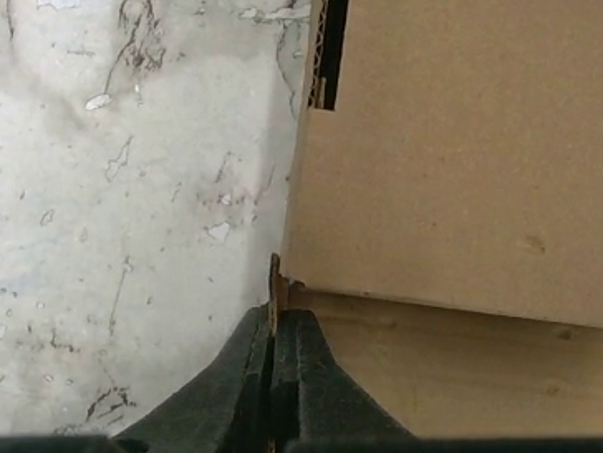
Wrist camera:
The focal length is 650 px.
How far should you strafe to line up with the cardboard box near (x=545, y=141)? I need it in cm.
right: 4.9 centimetres

